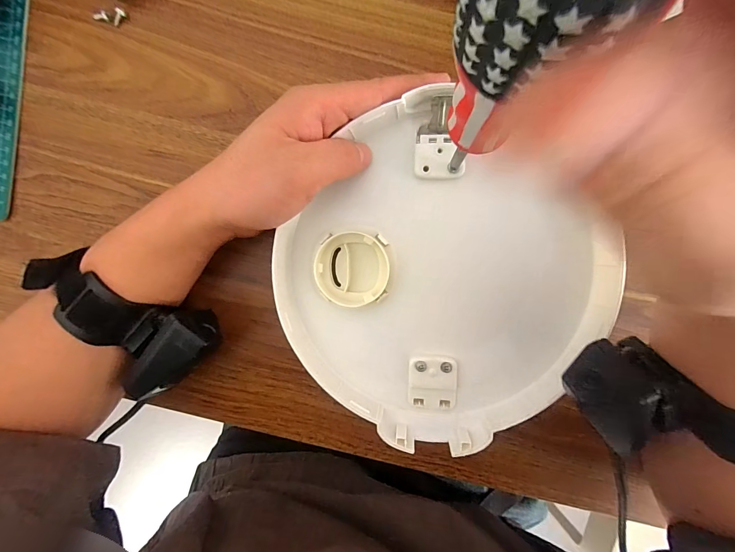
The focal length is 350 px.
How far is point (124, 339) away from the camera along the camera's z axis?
22.2cm

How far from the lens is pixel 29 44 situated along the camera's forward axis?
0.258 metres

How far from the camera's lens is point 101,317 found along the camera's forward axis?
0.208 m

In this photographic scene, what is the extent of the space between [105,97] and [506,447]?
405 mm

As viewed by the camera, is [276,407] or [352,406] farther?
[276,407]

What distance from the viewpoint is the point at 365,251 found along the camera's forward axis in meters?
0.242

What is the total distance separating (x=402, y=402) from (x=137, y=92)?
11.66 inches

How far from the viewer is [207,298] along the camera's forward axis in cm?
26.8

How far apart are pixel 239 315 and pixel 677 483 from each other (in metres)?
0.312

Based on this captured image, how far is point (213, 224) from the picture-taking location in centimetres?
20.3

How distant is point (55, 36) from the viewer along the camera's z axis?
0.254 m

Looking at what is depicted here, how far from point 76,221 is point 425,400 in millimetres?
295

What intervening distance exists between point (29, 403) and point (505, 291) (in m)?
0.304

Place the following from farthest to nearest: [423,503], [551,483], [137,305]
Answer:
[551,483] > [423,503] > [137,305]

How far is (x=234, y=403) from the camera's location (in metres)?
0.278

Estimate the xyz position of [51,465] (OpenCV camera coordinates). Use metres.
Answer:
(-0.174, 0.104, 0.191)

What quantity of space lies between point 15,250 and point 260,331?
0.646 ft

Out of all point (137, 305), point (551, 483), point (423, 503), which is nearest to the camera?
point (137, 305)

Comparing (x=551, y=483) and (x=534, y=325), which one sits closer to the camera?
(x=534, y=325)

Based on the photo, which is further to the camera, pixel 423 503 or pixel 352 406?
pixel 423 503

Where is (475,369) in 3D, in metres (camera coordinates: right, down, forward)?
(0.073, 0.064, 0.235)

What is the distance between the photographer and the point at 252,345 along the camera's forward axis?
0.275 metres

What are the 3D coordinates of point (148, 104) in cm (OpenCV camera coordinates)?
(-16.3, -12.7, 25.7)
